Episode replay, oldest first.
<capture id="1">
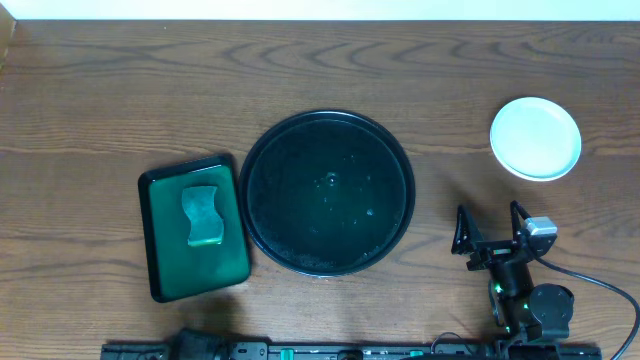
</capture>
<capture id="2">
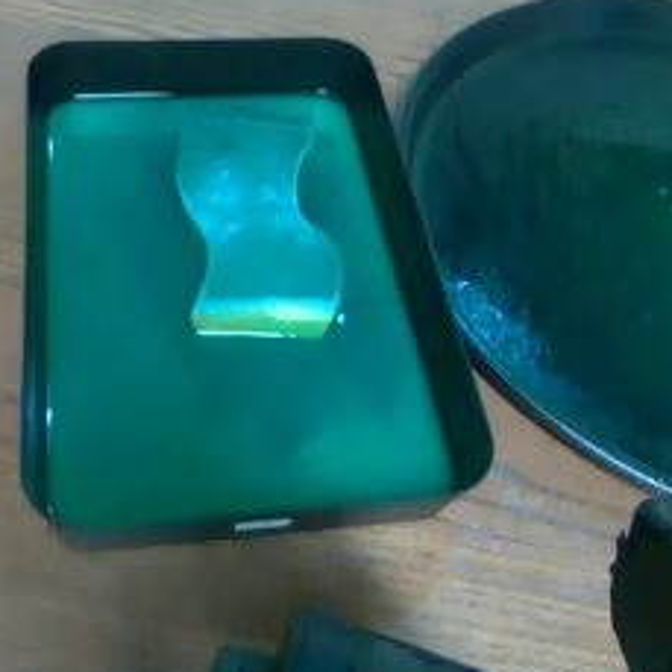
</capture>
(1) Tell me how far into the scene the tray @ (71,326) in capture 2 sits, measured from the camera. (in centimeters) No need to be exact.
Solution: 44 centimetres.
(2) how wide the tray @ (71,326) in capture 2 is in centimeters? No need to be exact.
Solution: 19 centimetres.
